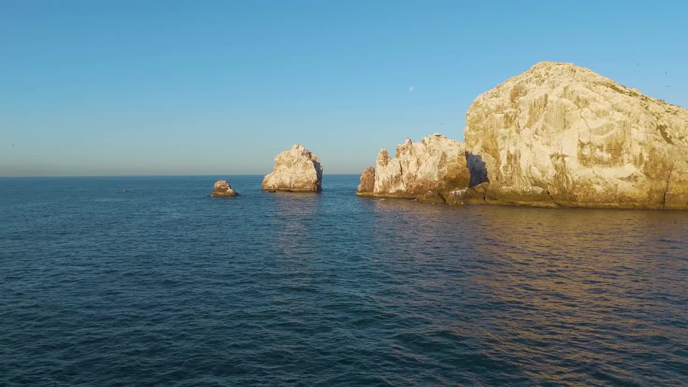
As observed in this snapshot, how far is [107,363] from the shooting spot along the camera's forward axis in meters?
20.7

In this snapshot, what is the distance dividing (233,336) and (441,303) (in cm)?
1474

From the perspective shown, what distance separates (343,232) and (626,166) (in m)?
59.0

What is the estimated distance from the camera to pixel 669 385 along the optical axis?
18250 millimetres

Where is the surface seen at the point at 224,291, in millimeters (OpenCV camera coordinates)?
(-9672, 7890, 32594)

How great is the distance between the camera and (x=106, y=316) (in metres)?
26.9

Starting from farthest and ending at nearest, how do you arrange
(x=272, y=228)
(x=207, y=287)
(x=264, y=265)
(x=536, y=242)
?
1. (x=272, y=228)
2. (x=536, y=242)
3. (x=264, y=265)
4. (x=207, y=287)

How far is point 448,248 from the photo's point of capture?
158ft

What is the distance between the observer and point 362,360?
21062 millimetres

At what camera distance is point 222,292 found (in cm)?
3228

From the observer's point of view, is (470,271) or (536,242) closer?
(470,271)

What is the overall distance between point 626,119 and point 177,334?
8815 centimetres

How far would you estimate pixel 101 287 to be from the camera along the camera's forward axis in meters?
33.3

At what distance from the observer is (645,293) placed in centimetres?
3088

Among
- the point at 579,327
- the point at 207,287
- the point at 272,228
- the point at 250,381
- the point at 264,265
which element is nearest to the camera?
the point at 250,381

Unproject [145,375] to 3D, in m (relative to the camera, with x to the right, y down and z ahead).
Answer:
(-9.59, 8.81, 19.47)

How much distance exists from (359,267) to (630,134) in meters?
69.1

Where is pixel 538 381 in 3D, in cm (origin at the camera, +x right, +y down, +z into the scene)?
(900, 873, 1867)

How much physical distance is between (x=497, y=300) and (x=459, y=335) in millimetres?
7417

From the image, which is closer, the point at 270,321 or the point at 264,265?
the point at 270,321

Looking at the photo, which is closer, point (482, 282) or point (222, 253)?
point (482, 282)

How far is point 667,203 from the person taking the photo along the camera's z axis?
7894 cm

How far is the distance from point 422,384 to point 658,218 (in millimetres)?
69888
